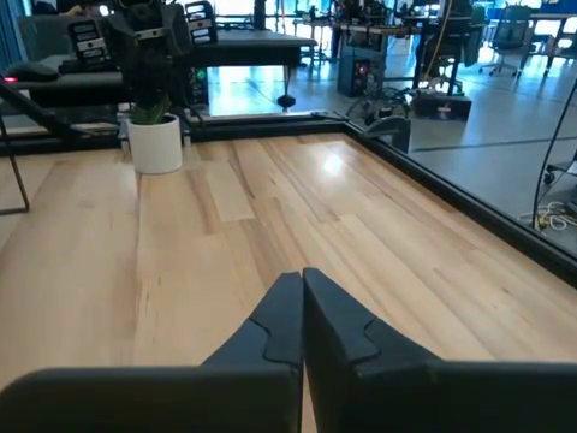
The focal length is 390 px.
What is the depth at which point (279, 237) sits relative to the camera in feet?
1.427

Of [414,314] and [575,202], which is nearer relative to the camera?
[414,314]

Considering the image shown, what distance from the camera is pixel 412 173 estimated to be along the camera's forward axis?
603 millimetres

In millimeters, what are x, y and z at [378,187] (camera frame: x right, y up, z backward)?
(127, 42, -568)

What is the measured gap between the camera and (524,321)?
332 millimetres

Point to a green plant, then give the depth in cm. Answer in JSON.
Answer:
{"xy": [150, 114], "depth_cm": 56.6}

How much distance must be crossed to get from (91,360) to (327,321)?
0.261m

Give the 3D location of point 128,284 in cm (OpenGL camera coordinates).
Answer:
(-14.8, -6.3, -34.9)

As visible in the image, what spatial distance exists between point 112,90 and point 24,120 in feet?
0.835

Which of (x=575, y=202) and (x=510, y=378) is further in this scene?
(x=575, y=202)

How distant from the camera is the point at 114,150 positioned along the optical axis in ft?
2.197

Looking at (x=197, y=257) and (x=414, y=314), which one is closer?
(x=414, y=314)

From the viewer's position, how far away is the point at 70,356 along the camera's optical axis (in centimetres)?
27.3

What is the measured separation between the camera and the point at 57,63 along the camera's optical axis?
0.980 m

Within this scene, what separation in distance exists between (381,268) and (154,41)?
389 mm

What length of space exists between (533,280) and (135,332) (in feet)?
1.195

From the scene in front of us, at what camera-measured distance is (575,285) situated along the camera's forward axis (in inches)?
14.76

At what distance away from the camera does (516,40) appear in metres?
4.651
